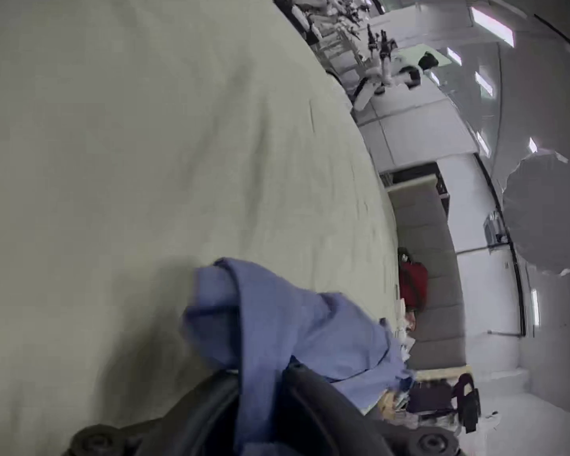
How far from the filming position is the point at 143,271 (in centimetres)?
8.7

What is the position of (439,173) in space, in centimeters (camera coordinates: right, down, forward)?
(310.8, -116.5, 382.2)

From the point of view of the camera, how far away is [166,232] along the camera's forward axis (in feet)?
0.335

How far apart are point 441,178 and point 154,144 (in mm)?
4952

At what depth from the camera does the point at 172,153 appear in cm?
11.3

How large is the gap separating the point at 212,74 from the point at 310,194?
0.164 meters

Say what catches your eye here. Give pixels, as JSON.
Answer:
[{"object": "blue cloth", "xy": [278, 321]}]

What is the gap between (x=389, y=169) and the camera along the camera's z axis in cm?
277.5

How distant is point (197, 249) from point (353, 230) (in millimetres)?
322

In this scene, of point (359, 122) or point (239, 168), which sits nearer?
point (239, 168)

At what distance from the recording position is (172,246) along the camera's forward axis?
0.103 m

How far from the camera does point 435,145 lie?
247.2 centimetres

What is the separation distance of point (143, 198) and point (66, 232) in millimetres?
40

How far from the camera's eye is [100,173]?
7.6cm

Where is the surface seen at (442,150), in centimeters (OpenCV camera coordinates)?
(204.4, -105.6, 239.5)

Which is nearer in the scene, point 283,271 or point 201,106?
point 201,106

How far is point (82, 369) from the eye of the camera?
0.163 ft

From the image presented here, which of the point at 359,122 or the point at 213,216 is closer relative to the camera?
the point at 213,216
